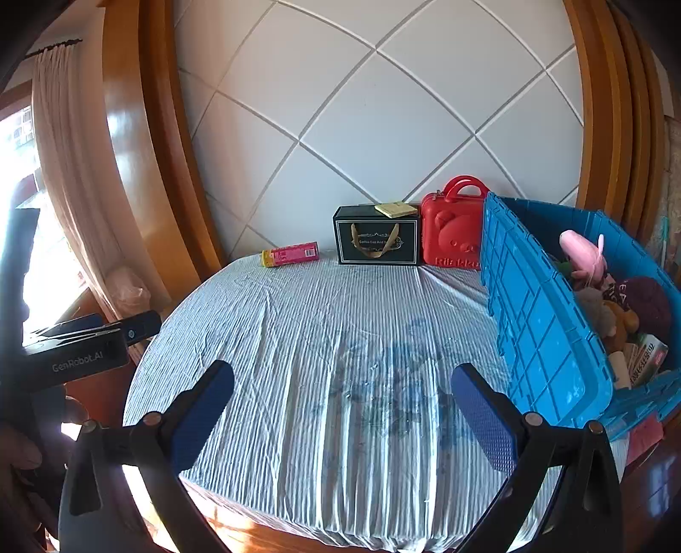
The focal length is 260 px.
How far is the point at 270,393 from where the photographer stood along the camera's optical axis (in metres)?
0.55

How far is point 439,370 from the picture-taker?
21.33 inches

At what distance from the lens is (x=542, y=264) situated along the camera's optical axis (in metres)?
0.31

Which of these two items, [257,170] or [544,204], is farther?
[257,170]

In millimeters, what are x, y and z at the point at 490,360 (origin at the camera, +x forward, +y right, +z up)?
(533, 359, -172)

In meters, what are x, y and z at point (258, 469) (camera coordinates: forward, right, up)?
(0.398, -0.156, -0.351)

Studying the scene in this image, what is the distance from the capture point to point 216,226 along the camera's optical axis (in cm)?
109.8

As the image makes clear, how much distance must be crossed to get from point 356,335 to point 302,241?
21.68 inches

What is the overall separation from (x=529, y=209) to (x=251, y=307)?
880 mm

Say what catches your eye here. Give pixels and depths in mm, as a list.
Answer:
- blue container (548, 336): 259 mm
- striped cloth (322, 340): 664 mm

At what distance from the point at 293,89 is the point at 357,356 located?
871mm

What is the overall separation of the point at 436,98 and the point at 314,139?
443 millimetres

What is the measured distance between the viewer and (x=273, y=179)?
92.4 cm

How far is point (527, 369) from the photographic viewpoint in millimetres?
312

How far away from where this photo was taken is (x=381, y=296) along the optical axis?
0.78m

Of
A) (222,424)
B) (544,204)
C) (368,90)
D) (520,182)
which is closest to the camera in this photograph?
(222,424)

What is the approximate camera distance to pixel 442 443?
1.319 feet

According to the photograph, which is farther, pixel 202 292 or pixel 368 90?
pixel 202 292
